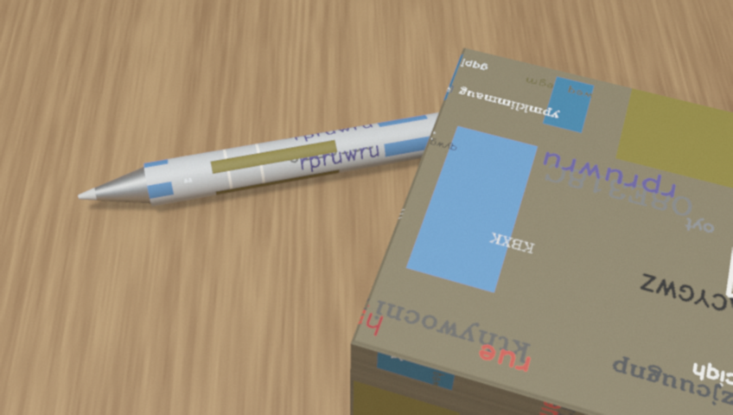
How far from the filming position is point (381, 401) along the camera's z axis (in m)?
0.248

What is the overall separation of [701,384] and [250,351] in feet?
0.418

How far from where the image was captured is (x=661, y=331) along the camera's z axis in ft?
0.760

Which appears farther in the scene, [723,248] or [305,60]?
[305,60]

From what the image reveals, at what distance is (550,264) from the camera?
0.242 metres

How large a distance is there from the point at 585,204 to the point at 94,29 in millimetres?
203

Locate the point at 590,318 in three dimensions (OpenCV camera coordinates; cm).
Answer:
(5.1, 2.5, 23.3)

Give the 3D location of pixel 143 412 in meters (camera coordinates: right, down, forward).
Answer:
(-0.062, 0.057, 0.282)

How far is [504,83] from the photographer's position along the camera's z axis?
27.6 centimetres

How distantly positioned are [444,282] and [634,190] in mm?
56

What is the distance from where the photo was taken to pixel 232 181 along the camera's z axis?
31.8 cm

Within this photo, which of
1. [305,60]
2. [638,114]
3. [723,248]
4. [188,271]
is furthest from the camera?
[305,60]

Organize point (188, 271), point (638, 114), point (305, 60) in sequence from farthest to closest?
point (305, 60), point (188, 271), point (638, 114)

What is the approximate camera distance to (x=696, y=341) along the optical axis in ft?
0.756

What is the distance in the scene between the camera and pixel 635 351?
22.8cm

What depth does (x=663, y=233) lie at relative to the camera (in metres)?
0.248

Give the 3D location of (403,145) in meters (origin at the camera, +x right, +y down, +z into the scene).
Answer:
(0.012, -0.020, 0.326)

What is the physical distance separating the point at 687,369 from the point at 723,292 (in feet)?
0.076

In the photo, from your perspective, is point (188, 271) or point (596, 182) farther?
point (188, 271)

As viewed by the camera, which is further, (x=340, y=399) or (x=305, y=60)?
(x=305, y=60)

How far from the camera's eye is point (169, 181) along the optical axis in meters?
0.314

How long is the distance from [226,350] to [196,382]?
0.042 ft

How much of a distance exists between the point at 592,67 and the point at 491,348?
0.165 m
